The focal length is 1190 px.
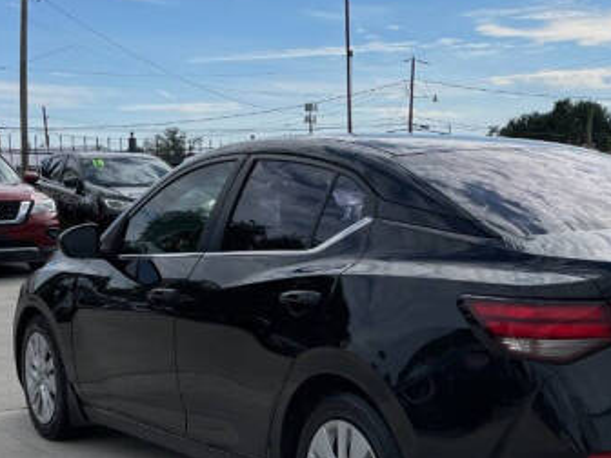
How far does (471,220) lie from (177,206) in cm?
190

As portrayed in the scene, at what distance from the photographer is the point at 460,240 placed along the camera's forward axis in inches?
151

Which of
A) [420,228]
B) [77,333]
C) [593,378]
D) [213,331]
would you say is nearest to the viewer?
[593,378]

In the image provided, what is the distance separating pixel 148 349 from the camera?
5305mm

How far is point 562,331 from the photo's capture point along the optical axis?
11.0 ft

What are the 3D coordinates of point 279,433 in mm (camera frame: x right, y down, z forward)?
(-98, 740, 4332)

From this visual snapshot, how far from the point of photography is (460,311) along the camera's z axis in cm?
359

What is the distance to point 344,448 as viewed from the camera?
4.01 metres

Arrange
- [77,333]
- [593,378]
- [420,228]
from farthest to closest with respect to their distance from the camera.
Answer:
[77,333]
[420,228]
[593,378]

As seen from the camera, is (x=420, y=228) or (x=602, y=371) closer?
(x=602, y=371)

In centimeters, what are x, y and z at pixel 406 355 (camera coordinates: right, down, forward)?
(31, 39, 370)

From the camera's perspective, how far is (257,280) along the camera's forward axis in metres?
4.53

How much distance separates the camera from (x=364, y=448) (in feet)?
12.8

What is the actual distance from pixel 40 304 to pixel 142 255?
3.88 ft

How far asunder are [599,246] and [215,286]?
169cm

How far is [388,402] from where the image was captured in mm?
3733

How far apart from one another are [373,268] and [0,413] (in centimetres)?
401

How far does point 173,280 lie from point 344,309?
4.25 feet

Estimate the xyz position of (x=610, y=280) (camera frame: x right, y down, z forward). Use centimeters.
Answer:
(88, 15, 339)

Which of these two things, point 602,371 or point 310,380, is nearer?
point 602,371

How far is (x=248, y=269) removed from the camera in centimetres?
464

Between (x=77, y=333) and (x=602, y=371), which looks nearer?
(x=602, y=371)

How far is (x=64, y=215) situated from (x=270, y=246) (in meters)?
17.1
